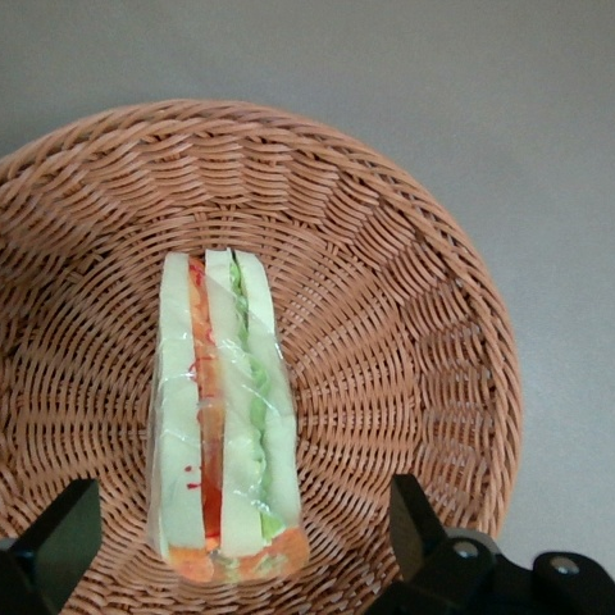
Q: How far does the round reddish-brown wicker basket @ x=414, y=322 sit from the gripper fingertips?
A: 570 mm
B: 211 mm
C: 129 mm
D: 347 mm
A: C: 129 mm
Q: Before grasping the triangular wrapped white-bread sandwich @ x=222, y=428, what lateral and vertical alignment move is needed? No need to be exact.
A: left by 20 mm; up by 12 mm
Q: From the fingertips, how far forward (along the gripper axis) is the triangular wrapped white-bread sandwich @ x=222, y=428? No need to be exact.
A: 9 mm
